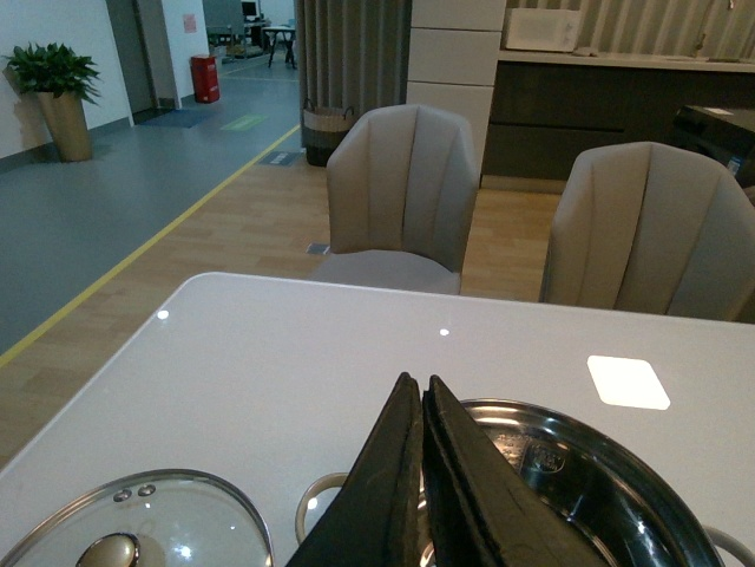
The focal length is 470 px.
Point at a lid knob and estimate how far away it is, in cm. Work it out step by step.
Position in the image: (116, 549)
Edges: (86, 549), (138, 549)
Size in the image = 138 - 86 = 52 px
Real size ~ 3.8 cm
Depth = focal length * real size / size in the image = 470 * 3.8 / 52 = 34.3 cm
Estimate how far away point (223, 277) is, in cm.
85.4
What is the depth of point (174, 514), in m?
0.441
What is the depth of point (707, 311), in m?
1.112
